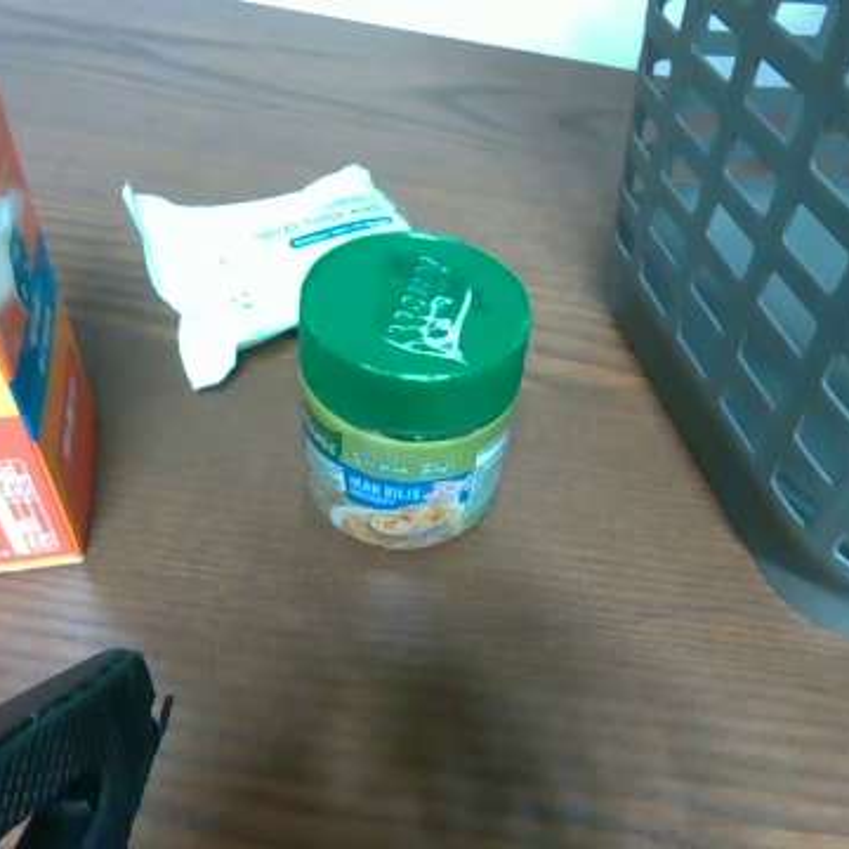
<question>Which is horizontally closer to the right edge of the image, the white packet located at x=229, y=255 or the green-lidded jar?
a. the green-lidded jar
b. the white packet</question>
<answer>a</answer>
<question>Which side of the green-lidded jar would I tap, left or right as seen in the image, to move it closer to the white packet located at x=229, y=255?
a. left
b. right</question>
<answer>b</answer>
